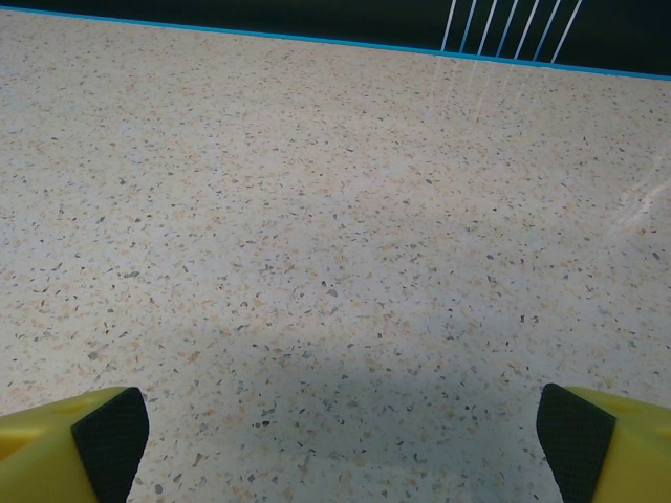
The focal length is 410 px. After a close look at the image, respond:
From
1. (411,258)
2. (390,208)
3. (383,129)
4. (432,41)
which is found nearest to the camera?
(411,258)

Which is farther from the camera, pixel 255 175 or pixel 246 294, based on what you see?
pixel 255 175

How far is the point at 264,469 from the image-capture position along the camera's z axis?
0.504 ft

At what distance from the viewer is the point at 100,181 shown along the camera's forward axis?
9.77 inches

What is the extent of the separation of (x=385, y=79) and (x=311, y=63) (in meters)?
0.07

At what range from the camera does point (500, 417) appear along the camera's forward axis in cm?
17.1

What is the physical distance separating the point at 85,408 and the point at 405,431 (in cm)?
12.3

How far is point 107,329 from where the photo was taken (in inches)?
7.33

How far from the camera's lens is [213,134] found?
284mm

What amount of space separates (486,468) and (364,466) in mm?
48

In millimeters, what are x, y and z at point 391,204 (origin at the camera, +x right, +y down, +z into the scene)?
(33, -31, 249)

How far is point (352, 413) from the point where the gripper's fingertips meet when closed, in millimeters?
82

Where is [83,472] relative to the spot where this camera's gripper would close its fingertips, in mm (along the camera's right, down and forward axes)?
(-46, 4, -21)

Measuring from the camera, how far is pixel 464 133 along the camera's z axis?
0.995ft

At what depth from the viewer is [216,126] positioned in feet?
0.95

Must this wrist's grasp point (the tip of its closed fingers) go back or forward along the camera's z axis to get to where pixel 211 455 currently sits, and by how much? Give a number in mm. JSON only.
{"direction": "forward", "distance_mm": 63}

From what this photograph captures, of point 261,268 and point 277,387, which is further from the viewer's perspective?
point 261,268

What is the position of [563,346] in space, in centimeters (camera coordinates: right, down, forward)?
(10.8, 4.3, 19.4)

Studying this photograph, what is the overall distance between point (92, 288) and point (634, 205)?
322 mm

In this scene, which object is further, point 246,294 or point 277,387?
point 246,294

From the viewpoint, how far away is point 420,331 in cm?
19.5

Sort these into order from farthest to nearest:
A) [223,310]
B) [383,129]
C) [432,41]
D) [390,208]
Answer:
[432,41]
[383,129]
[390,208]
[223,310]

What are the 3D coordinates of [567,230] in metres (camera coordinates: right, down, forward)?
(0.139, -0.015, 0.245)

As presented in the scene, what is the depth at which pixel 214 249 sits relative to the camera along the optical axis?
8.64 inches

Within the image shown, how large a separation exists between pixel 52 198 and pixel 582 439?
274 millimetres

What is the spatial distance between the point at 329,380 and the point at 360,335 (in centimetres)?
2.6

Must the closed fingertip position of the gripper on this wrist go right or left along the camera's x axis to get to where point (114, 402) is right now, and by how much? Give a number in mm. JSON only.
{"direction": "left", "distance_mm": 46}
